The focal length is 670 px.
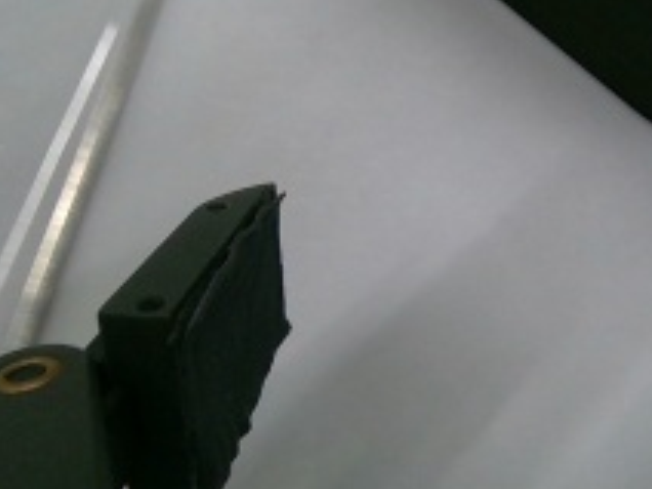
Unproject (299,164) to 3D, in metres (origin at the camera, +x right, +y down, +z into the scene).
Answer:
(-0.005, -0.018, 0.154)

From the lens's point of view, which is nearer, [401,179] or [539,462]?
[539,462]

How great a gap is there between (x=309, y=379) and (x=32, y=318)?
55 mm

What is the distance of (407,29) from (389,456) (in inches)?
4.11

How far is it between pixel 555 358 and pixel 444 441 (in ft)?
0.09

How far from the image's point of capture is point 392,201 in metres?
0.15

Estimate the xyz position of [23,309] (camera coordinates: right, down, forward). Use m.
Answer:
(-0.058, 0.012, 0.143)

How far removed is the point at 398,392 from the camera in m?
0.13

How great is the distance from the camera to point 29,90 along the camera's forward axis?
6.42 inches

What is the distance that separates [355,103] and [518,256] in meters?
0.05

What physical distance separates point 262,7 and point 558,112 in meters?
0.08

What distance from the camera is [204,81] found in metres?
0.16

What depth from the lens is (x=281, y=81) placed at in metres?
0.16

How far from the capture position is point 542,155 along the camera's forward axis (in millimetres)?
154

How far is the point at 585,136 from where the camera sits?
15.6 centimetres

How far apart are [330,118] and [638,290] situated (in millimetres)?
81

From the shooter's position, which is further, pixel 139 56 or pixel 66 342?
pixel 139 56

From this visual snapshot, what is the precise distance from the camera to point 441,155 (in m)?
0.15

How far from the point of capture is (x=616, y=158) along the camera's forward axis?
0.15m

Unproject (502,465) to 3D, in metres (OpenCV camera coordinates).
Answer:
(0.034, 0.042, 0.127)

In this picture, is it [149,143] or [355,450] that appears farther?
[149,143]
